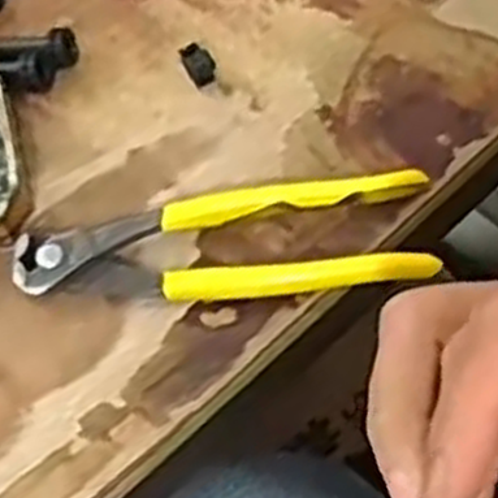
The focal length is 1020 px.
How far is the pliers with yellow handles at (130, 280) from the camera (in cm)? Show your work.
Edge pixels: (15, 242), (422, 191)
Real size ≈ 16.5 cm
Size in the image = √((422 − 15)² + (242 − 191)²) = 410 px
Depth = focal length × real size ÷ size in the image = 1020 × 16.5 ÷ 410 = 41.0 cm
